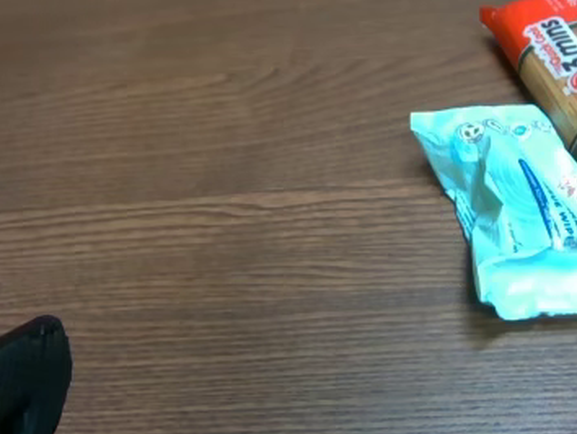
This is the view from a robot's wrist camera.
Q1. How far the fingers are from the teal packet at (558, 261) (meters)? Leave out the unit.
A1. 0.171

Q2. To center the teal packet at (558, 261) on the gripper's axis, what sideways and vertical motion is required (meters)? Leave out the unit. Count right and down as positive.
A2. [0.098, 0.071]

